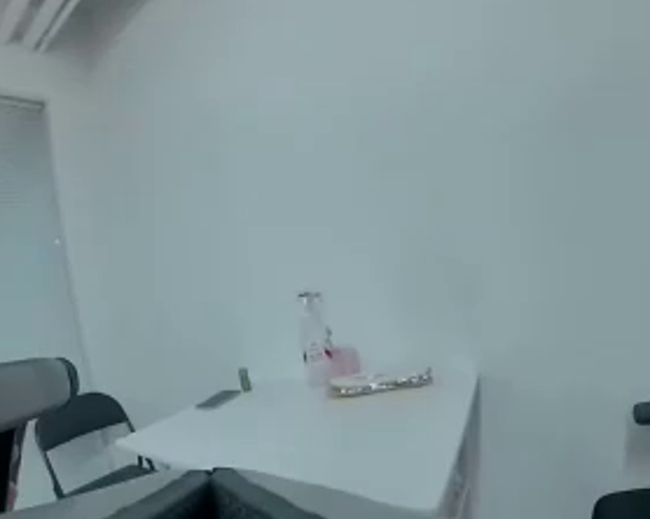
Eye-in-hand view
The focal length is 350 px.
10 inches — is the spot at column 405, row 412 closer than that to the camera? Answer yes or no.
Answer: No
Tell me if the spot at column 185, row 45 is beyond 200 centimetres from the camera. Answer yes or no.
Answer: No
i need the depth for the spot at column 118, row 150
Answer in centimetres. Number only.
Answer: 156.1
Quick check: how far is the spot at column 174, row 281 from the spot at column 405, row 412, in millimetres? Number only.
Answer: 1083
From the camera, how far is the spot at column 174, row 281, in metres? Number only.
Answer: 1.408
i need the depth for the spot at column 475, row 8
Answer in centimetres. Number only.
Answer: 86.5
